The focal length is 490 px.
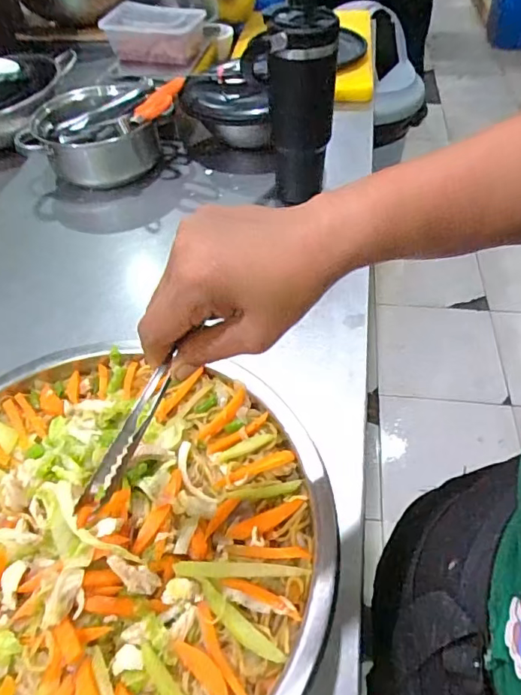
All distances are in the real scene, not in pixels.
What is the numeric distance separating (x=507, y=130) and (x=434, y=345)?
1.502 metres

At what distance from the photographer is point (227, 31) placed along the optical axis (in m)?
1.084

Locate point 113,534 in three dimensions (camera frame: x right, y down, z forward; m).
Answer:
(-0.100, 0.127, 0.336)

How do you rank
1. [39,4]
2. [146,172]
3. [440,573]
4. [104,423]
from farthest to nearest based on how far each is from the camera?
[39,4], [146,172], [104,423], [440,573]

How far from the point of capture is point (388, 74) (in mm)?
1577

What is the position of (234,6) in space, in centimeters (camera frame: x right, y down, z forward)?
(-6.2, -82.8, 119.8)

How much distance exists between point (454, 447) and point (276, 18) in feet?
4.240

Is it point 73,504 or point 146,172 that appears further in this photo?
point 146,172

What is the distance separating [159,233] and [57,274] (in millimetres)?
161

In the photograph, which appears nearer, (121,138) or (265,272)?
(265,272)

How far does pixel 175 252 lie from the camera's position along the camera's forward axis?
0.250 metres

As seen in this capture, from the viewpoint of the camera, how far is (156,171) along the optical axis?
837 mm

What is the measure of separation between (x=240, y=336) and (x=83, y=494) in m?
0.174

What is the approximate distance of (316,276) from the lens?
25.9cm

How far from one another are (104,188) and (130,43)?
0.312m

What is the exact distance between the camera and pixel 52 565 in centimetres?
32.9

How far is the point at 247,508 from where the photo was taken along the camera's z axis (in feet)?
1.269

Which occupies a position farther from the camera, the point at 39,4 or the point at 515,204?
the point at 39,4

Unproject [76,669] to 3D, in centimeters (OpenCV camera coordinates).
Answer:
(-11.6, 20.3, 31.2)

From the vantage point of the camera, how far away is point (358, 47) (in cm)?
108.9

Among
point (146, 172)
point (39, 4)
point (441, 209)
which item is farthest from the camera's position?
point (39, 4)

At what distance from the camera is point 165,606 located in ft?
1.099

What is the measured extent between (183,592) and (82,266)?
530 mm
